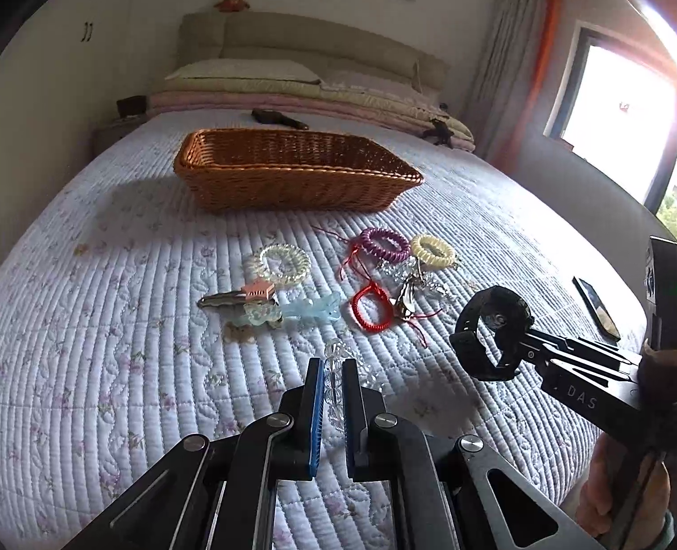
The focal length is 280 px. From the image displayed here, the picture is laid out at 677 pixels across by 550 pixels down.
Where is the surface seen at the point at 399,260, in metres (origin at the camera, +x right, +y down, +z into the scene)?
(0.061, -0.015, 0.271)

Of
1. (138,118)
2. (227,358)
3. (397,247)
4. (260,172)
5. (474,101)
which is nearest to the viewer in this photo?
(227,358)

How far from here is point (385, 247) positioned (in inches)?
11.29

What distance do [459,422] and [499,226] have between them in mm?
440

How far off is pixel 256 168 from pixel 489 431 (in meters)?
0.287

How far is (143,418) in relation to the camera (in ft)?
0.355

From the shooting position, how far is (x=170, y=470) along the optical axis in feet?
0.149

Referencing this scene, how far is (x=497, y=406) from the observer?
0.543 feet

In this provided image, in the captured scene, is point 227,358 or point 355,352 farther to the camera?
point 355,352

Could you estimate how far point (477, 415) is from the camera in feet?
0.517

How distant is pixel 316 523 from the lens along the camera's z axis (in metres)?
0.094

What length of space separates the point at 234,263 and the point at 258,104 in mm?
1057

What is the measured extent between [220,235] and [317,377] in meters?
0.195

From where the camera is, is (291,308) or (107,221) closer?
(291,308)

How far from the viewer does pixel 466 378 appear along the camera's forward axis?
0.181 metres

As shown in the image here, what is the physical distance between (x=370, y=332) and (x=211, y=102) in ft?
3.791

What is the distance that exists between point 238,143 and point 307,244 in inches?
8.69

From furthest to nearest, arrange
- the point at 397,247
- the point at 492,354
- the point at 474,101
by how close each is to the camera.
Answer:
1. the point at 474,101
2. the point at 397,247
3. the point at 492,354

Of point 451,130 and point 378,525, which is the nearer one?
point 378,525

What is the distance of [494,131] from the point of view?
5.681 ft

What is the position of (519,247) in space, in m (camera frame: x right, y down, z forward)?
(0.323, -0.055, 0.419)

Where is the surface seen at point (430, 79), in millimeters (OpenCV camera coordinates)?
(679, -1471, 1596)

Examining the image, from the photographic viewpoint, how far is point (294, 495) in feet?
0.340
